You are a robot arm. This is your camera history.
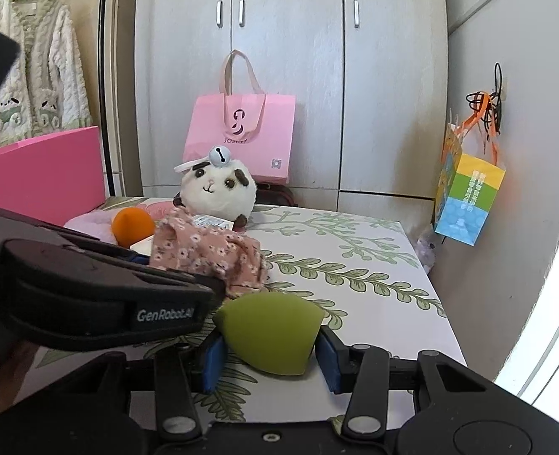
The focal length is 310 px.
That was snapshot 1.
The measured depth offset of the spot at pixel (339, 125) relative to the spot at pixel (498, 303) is 16.8 in.
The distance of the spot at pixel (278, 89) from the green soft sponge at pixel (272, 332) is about 36.2 in.
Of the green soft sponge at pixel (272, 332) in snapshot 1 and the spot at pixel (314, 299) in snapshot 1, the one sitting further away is the spot at pixel (314, 299) in snapshot 1.
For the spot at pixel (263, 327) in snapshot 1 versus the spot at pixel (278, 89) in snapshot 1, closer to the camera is the spot at pixel (263, 327) in snapshot 1.
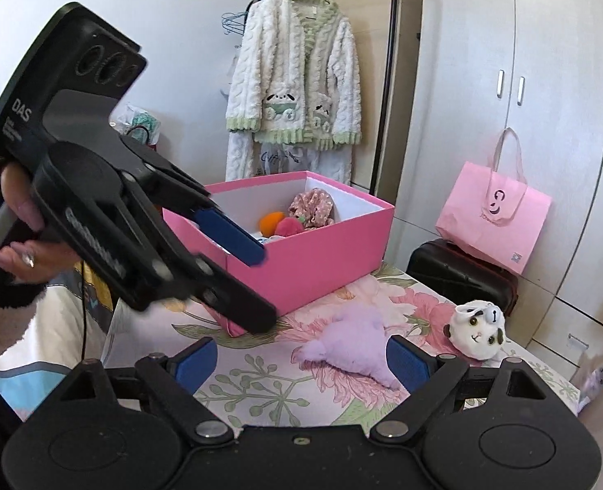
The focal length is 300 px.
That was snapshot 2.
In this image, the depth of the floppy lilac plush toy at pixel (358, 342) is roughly 11.6 in.
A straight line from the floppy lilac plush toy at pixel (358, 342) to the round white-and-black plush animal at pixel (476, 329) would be 5.6 in long.
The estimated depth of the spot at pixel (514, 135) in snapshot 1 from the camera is 19.2 in.
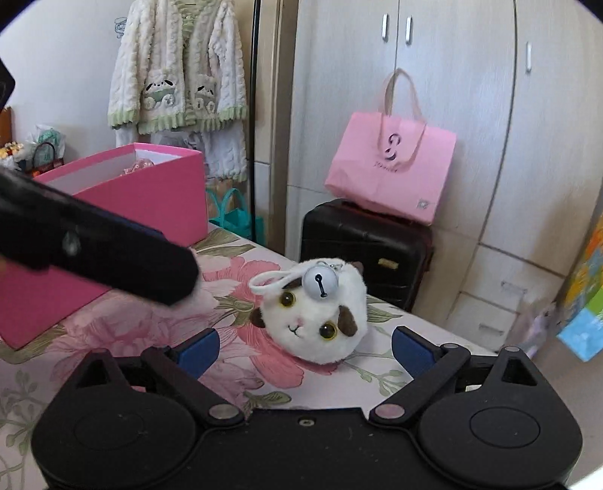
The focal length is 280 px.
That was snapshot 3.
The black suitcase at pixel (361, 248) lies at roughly 27.8 in from the camera.
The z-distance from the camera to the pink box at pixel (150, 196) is 9.7 in.
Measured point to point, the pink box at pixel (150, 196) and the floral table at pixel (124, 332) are 5.3 in apart.
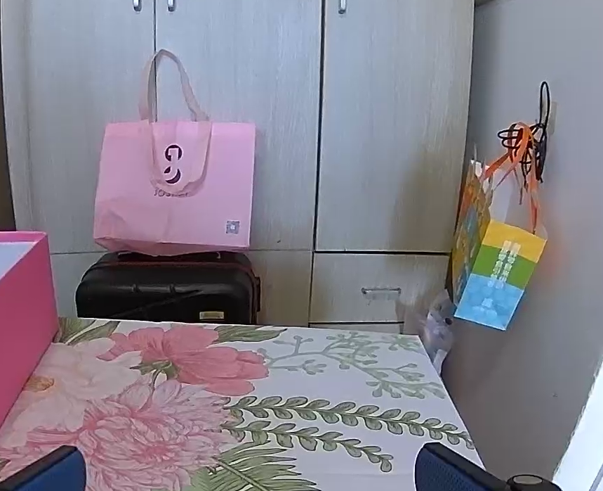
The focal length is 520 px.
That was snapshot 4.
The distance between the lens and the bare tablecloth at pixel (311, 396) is 17.2 in.
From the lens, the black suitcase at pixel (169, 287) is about 37.9 in away.
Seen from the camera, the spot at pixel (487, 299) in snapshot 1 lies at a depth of 21.9 in.
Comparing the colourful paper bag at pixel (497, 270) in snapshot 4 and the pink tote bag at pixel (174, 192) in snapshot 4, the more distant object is the pink tote bag.
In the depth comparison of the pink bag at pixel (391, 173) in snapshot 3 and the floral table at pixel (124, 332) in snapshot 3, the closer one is the floral table.
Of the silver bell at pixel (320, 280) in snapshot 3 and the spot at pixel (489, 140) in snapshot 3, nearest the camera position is the silver bell at pixel (320, 280) in snapshot 3.
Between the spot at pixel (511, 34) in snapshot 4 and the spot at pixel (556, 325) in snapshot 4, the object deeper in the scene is the spot at pixel (511, 34) in snapshot 4.
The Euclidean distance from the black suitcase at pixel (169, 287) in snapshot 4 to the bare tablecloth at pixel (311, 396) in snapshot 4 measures 23.1 in.
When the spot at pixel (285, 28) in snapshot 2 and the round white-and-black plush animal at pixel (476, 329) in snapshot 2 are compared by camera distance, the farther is the spot at pixel (285, 28) in snapshot 2.
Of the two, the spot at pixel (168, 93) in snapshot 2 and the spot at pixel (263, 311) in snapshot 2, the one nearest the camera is the spot at pixel (263, 311) in snapshot 2.
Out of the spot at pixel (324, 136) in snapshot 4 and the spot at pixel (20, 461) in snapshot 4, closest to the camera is the spot at pixel (20, 461) in snapshot 4.
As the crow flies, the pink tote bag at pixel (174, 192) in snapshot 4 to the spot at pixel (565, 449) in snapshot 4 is 32.4 in.
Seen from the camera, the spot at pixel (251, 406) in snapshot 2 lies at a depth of 9.8 in.
